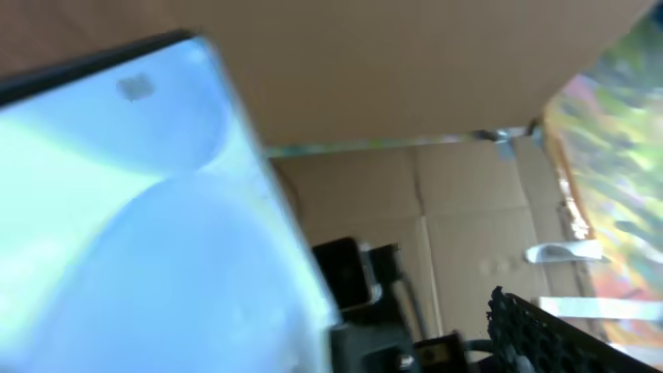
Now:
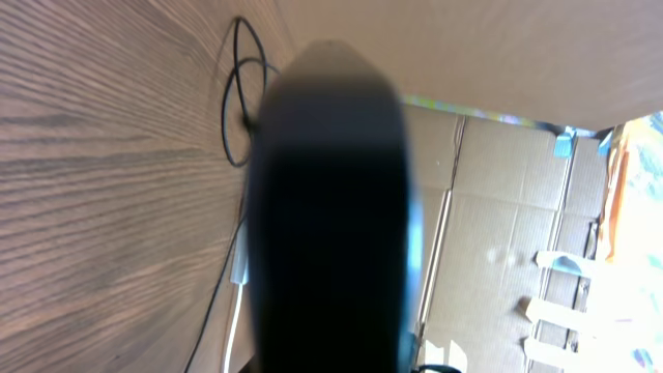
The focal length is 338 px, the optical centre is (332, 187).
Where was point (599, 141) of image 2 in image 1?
[530, 136]
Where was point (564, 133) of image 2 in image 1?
[499, 137]
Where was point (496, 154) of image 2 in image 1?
[451, 172]
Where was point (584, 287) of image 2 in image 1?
[582, 270]
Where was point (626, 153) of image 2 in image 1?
[557, 141]
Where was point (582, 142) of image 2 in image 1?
[518, 141]
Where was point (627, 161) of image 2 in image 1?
[561, 147]
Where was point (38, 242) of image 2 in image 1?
out of view
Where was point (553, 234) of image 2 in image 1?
[531, 229]
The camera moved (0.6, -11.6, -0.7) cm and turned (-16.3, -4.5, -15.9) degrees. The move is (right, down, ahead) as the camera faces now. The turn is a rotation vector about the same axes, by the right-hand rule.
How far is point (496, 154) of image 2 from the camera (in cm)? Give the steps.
Match in image 1: (451, 172)
Lens distortion: small
Corrected for the turn = (451, 172) rotated by (16.3, 4.5, 15.9) degrees = (501, 111)
Parallax in y = 111 - 154 = -43 px
Pixels from centre = 111 - 187 = -76 px
Depth = (focal length × move down - pixels from centre × move ahead) / parallax = (338 × (-11.6) - (-76) × (-0.7)) / (-43) = (-3920.8 - 53.2) / (-43) = -3974 / (-43) = 92.4 cm
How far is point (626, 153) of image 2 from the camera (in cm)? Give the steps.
Match in image 1: (557, 141)
Lens distortion: small
Corrected for the turn = (557, 141) rotated by (16.3, 4.5, 15.9) degrees = (631, 110)
Parallax in y = 110 - 153 = -43 px
Pixels from centre = 110 - 187 = -77 px
Depth = (focal length × move down - pixels from centre × move ahead) / parallax = (338 × (-11.6) - (-77) × (-0.7)) / (-43) = (-3920.8 - 53.9) / (-43) = -3974.7 / (-43) = 92.4 cm
